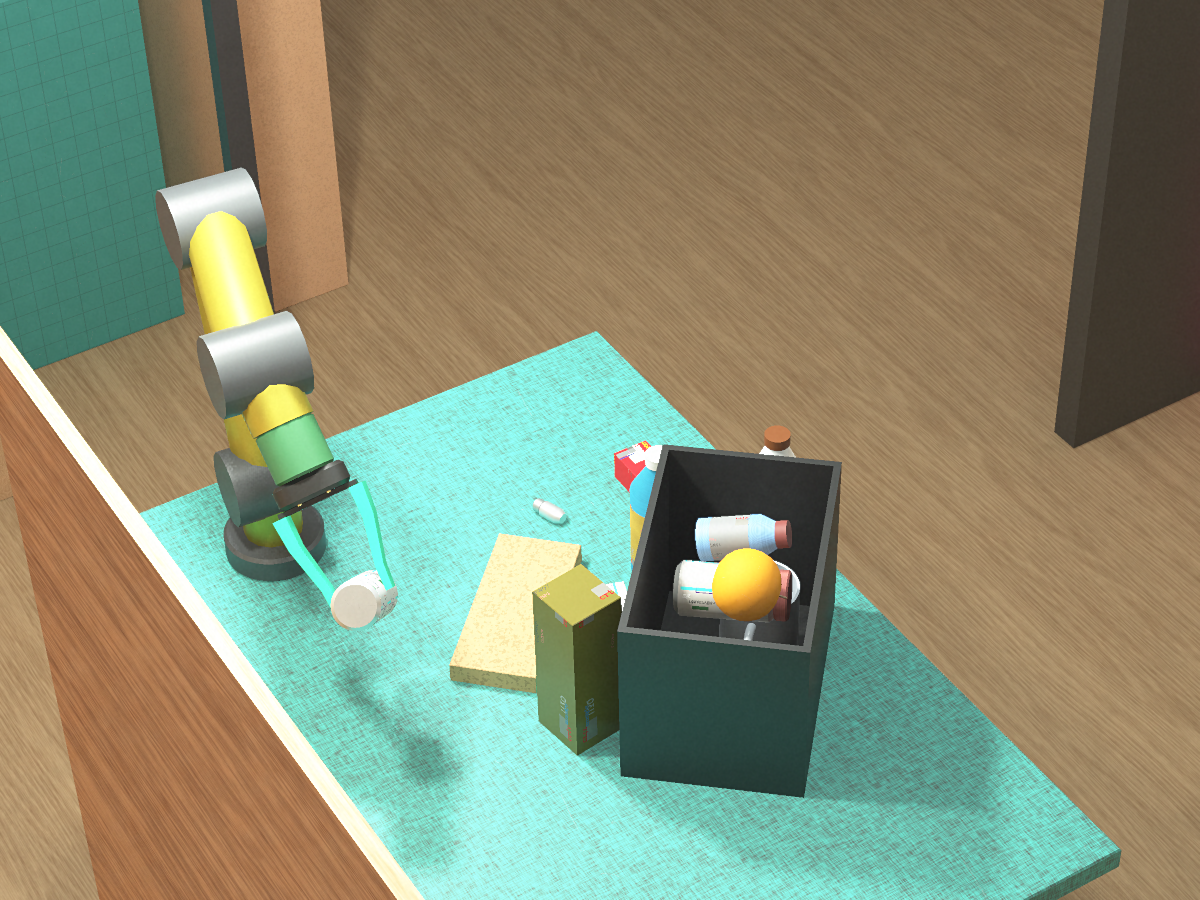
Question: Please report the distance between the lens and the bottle at (740,535).
A) 7.02 m
B) 2.96 m
C) 4.56 m
Answer: B

Question: Camera-to-can at (362,601) range?
A) 1.38 m
B) 2.83 m
Answer: B

Question: Give me the range from the camera to the spot at pixel (145,221).
A) 8.48 m
B) 4.85 m
C) 14.84 m
D) 25.97 m
Answer: B

Question: How far is the box at (577,658) from me, looking through this camera?
A) 0.90 m
B) 1.62 m
C) 2.90 m
Answer: C

Question: Can you tell if the spot at pixel (706,696) is more than 6 m away from the camera?
A) No
B) Yes
Answer: A

